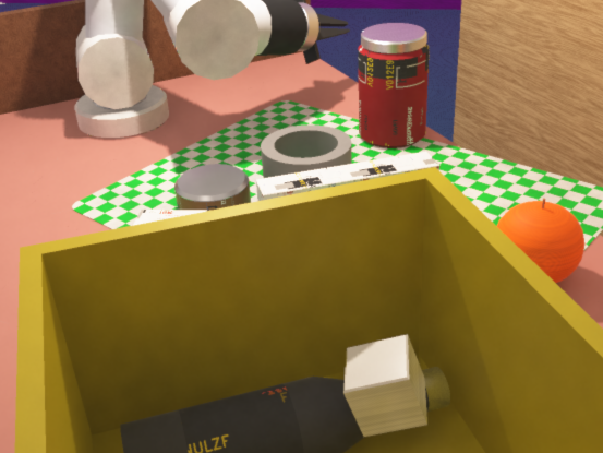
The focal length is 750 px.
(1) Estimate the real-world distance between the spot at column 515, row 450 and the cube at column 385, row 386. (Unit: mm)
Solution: ~102 mm.
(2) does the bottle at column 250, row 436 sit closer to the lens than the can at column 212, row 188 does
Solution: Yes.
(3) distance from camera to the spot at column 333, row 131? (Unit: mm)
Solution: ~918 mm.
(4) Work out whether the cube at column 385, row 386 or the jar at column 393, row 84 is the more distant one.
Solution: The jar.
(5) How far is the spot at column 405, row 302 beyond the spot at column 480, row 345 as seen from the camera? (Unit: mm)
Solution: ~88 mm.
